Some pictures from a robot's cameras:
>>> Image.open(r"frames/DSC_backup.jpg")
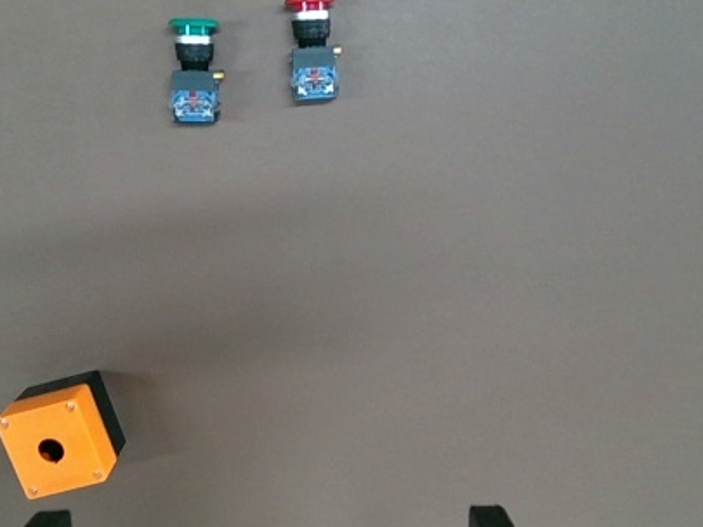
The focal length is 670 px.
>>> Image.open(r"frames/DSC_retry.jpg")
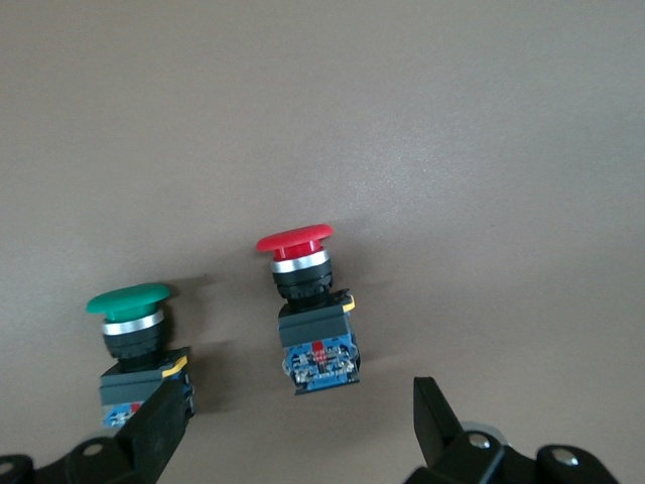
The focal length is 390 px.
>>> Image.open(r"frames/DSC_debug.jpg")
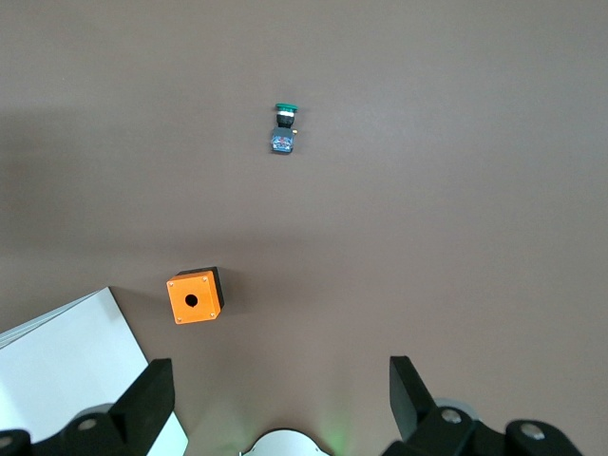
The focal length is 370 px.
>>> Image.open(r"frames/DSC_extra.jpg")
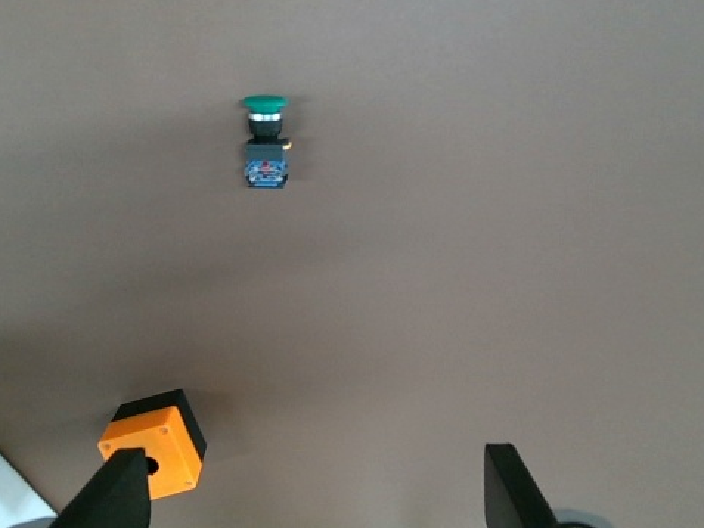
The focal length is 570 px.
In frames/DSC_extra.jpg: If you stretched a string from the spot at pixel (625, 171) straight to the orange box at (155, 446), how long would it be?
20.7 inches
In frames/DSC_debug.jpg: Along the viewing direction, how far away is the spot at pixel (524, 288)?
26.4 inches
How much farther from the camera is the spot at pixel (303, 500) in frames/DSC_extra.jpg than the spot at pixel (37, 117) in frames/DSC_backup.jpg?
4.9 inches
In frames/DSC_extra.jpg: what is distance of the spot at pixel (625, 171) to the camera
21.7 inches
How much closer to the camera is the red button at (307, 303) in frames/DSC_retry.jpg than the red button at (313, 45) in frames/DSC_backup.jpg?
12.9 inches
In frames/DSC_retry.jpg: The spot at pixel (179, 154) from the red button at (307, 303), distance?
4.2 inches
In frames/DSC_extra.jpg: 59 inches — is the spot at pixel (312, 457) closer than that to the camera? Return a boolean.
true
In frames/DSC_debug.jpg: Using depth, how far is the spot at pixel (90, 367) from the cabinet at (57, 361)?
2.4 inches
